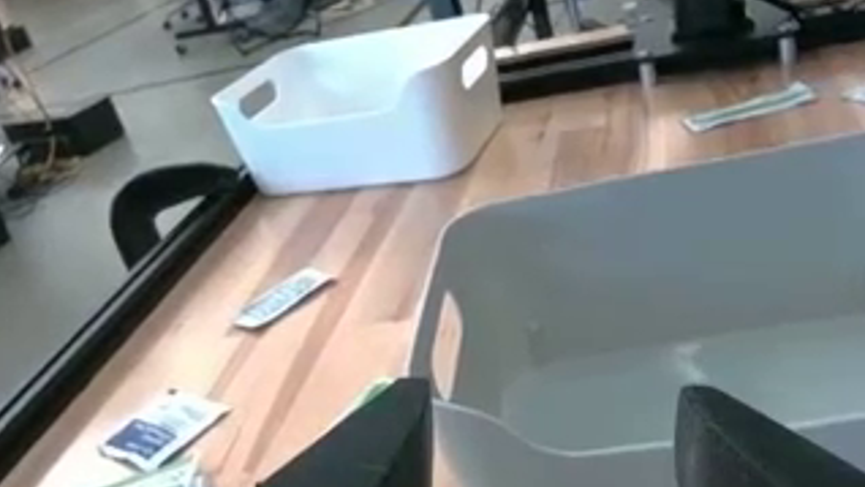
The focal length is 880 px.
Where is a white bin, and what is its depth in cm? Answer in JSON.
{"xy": [325, 134], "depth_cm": 64.1}
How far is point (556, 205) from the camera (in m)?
0.37
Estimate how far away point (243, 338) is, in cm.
50.2
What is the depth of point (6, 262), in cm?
323.3
